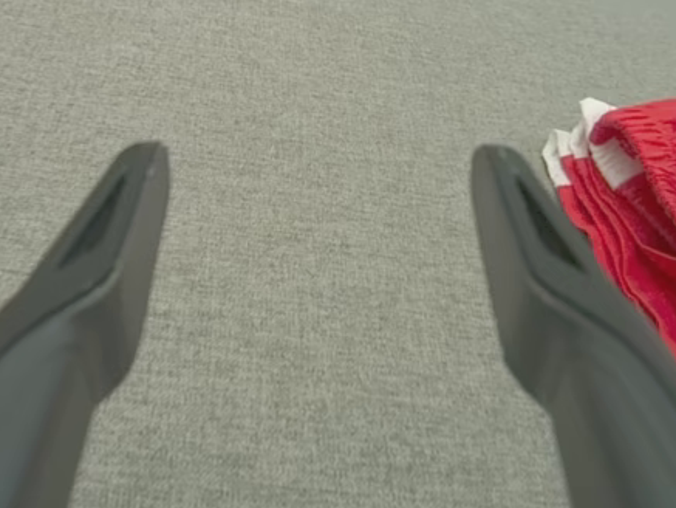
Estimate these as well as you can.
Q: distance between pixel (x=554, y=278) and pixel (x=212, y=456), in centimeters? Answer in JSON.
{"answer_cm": 12.3}
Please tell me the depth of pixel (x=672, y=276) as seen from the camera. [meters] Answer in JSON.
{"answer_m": 0.241}
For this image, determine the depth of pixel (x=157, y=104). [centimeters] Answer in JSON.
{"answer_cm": 25.8}
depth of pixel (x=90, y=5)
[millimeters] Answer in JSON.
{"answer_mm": 292}
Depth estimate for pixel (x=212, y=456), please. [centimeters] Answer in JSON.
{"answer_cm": 18.5}
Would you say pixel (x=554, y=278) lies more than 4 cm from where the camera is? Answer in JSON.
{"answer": true}
